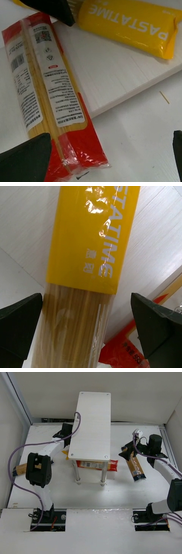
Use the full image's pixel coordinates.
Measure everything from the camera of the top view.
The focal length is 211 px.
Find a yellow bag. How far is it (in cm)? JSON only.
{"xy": [128, 20], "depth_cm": 30.9}
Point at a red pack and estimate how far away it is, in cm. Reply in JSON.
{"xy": [46, 92], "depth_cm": 27.4}
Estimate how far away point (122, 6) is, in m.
0.322
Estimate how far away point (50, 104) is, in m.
0.265
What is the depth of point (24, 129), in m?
0.295
